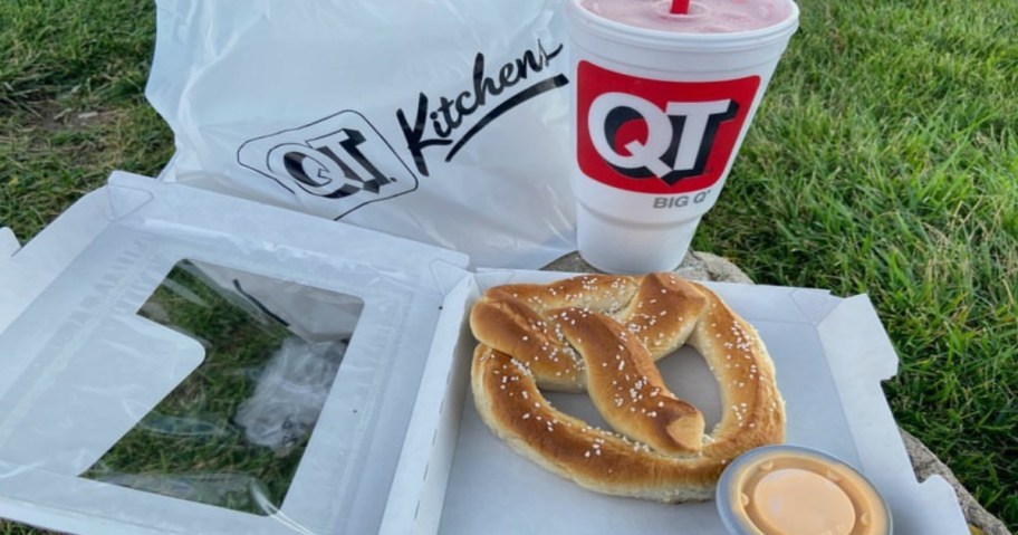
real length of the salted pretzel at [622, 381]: 14.5 centimeters
